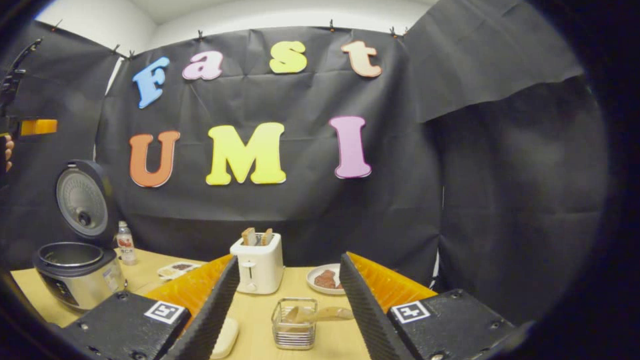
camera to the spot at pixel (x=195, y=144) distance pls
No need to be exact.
90cm

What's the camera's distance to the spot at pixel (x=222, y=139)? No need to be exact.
93cm

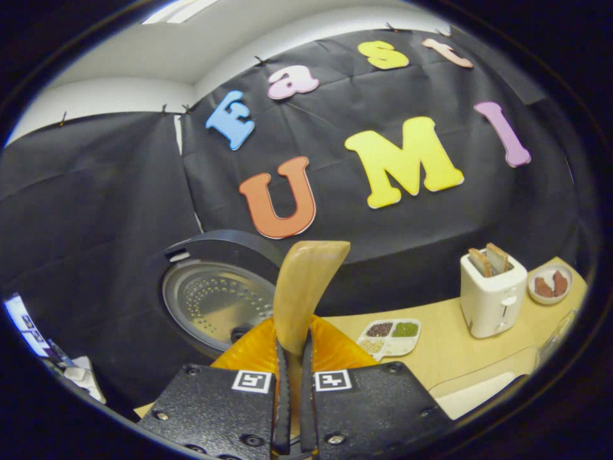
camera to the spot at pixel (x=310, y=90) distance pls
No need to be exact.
71cm

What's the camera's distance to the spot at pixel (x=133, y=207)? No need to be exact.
63cm

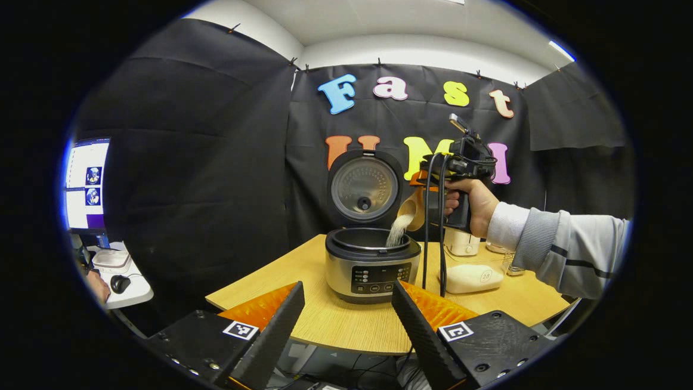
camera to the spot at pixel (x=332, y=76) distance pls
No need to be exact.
114cm

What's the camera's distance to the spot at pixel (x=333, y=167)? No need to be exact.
51cm

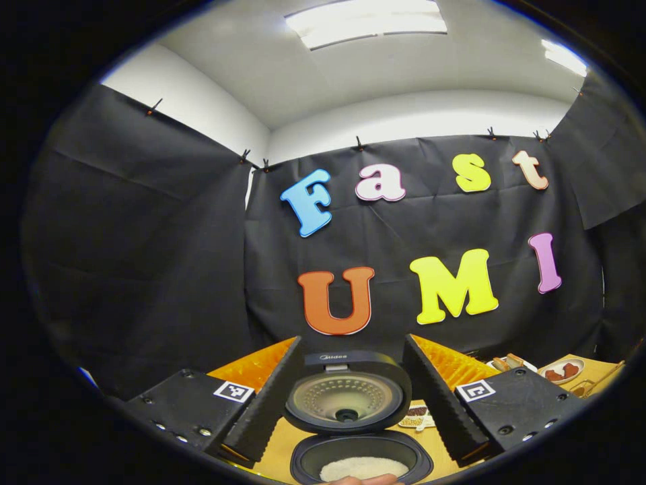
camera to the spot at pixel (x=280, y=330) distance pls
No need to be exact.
82cm

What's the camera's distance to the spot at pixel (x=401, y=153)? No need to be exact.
98cm

